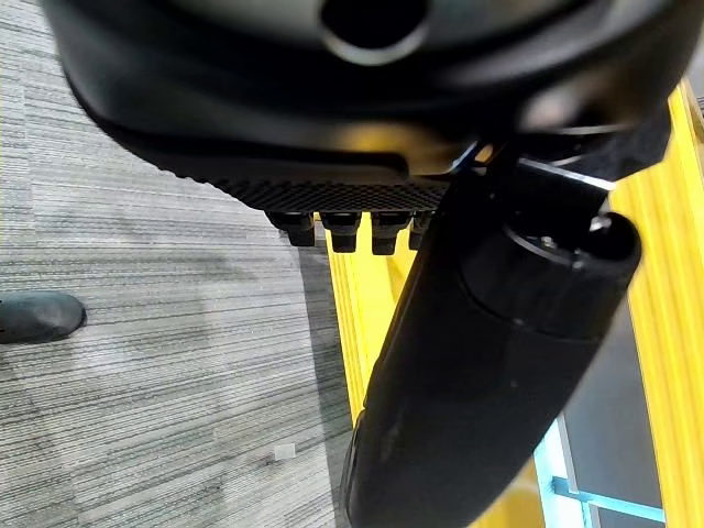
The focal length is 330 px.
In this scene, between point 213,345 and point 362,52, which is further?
point 213,345

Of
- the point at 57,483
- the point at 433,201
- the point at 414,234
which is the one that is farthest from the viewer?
the point at 57,483

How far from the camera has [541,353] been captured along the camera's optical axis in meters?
0.064

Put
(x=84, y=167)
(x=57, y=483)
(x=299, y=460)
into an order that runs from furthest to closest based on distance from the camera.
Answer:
(x=299, y=460) → (x=84, y=167) → (x=57, y=483)

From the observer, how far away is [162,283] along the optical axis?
0.548m

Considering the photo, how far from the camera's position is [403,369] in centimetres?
7.2

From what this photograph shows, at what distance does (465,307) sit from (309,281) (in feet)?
2.201

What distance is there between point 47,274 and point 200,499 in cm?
41.3

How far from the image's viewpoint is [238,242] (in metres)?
0.634

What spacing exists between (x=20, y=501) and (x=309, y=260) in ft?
1.816

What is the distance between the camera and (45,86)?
486mm

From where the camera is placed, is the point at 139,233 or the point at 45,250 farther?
the point at 139,233

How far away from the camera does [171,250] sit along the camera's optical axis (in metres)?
0.562

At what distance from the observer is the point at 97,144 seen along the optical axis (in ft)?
1.700

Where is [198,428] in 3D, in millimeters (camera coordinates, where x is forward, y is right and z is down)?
(550, -284, 254)

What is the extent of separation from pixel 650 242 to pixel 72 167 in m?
0.716

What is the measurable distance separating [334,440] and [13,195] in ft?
2.182

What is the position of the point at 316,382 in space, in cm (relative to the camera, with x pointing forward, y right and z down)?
(69.1, -11.1, 22.3)

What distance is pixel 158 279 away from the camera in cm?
54.6

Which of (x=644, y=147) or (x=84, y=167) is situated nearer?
(x=644, y=147)

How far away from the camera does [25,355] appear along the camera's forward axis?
17.26 inches

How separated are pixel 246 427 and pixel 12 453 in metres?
0.304

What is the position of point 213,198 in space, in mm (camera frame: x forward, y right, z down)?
(617, -289, -142)
